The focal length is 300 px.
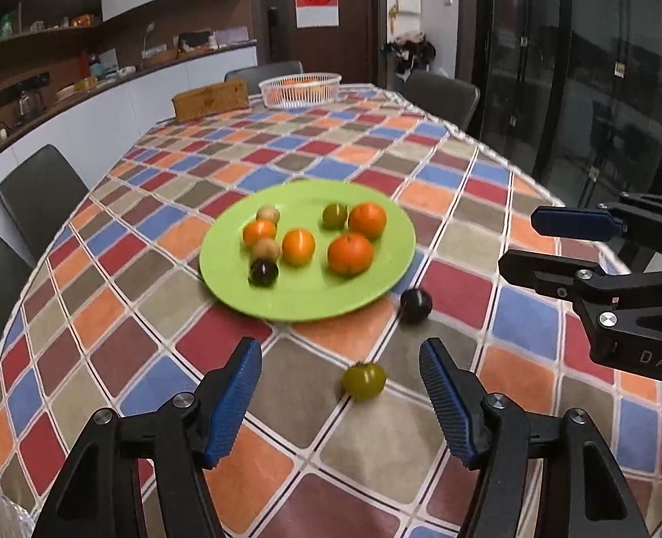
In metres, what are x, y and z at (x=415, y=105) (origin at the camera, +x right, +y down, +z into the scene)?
(0.247, -0.486, 0.767)

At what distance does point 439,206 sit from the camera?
14.33 inches

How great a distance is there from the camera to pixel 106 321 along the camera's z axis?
0.249 metres

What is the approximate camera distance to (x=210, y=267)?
272 millimetres

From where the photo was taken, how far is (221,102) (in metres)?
0.815

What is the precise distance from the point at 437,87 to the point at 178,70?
164.8cm

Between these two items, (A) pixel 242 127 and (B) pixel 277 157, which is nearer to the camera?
(B) pixel 277 157

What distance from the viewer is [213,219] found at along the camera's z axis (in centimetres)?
36.7

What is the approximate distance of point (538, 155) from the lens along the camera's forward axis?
117.7cm

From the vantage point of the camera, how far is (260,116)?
2.444ft

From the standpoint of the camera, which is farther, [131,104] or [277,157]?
[131,104]

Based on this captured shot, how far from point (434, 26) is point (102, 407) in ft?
8.075

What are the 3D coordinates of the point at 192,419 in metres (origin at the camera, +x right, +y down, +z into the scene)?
(-0.039, 0.042, 0.070)

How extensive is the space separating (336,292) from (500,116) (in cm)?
185.1

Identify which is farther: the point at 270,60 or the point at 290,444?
the point at 270,60

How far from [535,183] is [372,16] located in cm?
227.7

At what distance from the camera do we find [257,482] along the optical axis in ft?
0.498
